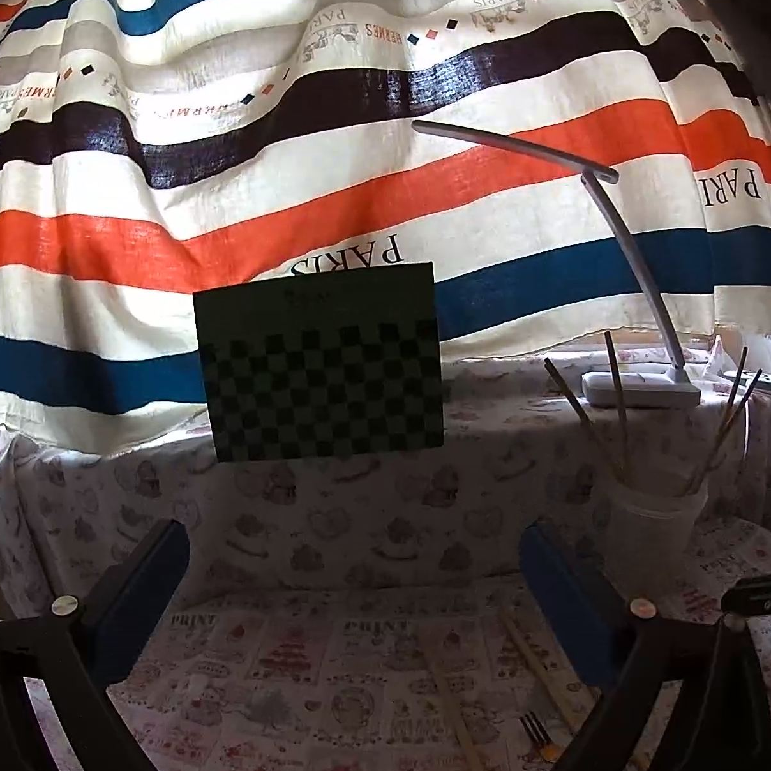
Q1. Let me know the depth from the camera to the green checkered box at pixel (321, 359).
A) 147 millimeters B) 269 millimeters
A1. B

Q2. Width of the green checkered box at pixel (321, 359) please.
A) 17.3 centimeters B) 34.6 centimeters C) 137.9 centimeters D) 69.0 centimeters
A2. A

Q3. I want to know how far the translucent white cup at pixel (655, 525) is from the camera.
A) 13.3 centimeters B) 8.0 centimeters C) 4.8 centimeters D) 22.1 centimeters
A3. D

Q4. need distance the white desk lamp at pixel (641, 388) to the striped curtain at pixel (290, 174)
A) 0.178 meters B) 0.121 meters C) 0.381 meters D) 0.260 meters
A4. C

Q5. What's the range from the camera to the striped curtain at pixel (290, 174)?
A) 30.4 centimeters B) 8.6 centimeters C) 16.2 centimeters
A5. A

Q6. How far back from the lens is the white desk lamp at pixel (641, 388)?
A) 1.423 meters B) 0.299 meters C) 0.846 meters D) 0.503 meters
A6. B

